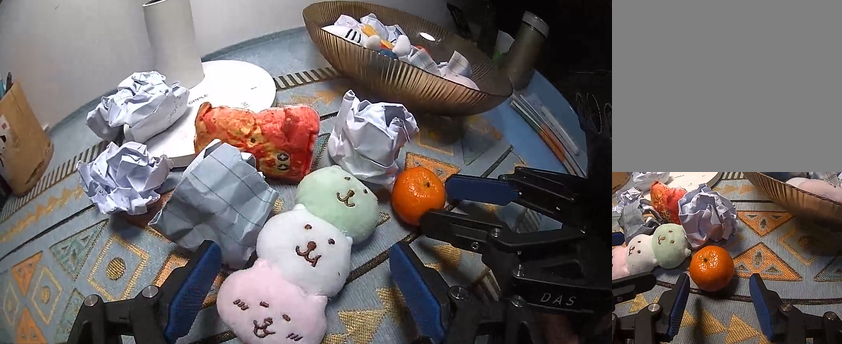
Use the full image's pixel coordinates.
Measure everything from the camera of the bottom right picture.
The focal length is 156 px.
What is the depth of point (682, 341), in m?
0.111
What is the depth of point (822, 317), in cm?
6.5
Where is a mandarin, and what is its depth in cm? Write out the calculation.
Pixel: (711, 268)
Edges: (699, 250), (723, 288)
Size in the image = √((723 − 699)² + (288 − 250)²) = 45 px
Actual size ≈ 3.7 cm
Distance from the camera = focal length × actual size ÷ size in the image = 156 × 3.7 ÷ 45 = 12.8 cm
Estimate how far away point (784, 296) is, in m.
0.118
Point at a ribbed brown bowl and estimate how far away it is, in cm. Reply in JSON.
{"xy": [818, 210], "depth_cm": 9.4}
